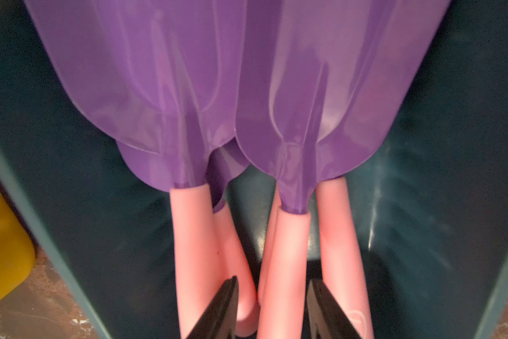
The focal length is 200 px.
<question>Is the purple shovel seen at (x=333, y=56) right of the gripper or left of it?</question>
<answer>right</answer>
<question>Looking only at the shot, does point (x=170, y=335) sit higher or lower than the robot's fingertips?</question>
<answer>lower</answer>
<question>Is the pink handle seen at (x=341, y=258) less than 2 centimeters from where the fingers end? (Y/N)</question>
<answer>N</answer>
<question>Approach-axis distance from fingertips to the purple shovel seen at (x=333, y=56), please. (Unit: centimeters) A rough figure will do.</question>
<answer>2</answer>
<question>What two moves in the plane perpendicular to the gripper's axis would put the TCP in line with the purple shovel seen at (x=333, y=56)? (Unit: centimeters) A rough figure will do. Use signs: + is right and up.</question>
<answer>[2, 9]</answer>
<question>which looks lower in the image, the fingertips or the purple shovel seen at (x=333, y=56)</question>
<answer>the fingertips</answer>
